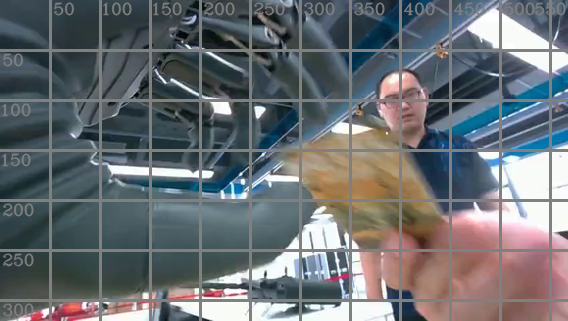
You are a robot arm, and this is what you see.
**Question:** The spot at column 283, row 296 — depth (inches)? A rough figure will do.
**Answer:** 20

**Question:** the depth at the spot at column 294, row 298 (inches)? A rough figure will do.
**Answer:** 21

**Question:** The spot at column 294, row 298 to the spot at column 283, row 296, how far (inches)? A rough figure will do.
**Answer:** 1

